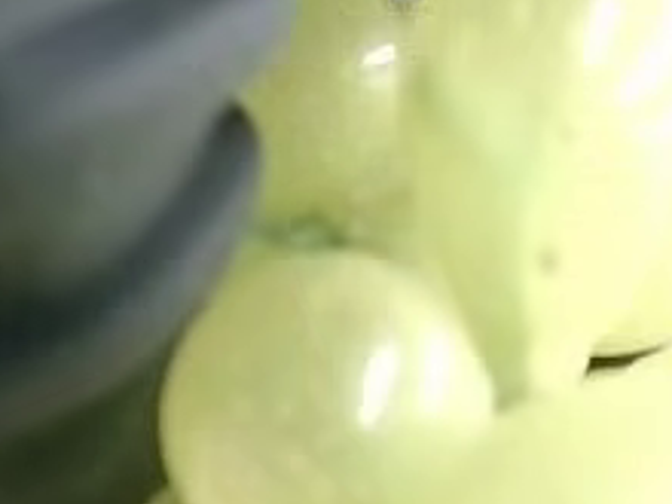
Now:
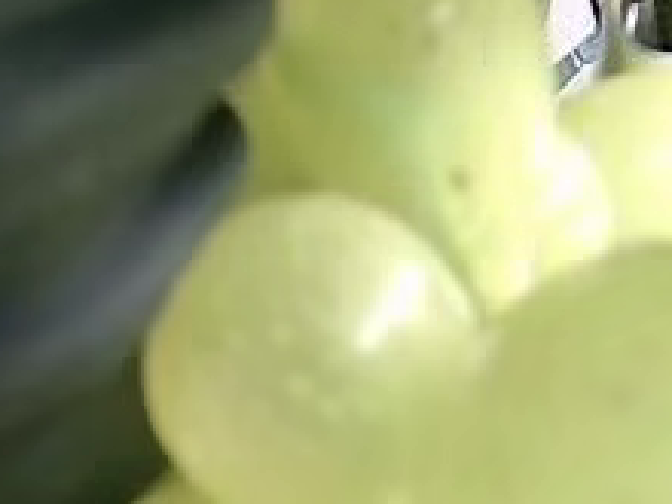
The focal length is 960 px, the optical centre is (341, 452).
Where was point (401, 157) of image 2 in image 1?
moved
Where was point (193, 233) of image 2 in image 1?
moved
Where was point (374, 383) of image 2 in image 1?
moved
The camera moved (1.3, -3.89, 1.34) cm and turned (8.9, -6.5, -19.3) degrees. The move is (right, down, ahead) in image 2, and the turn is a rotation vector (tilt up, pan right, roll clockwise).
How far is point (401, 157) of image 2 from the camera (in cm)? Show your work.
Same point in image 1: it moved, so can't triangulate
Estimated depth ≈ 8.3 cm
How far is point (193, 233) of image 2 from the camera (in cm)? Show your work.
Same point in image 1: it moved, so can't triangulate
Estimated depth ≈ 7.7 cm
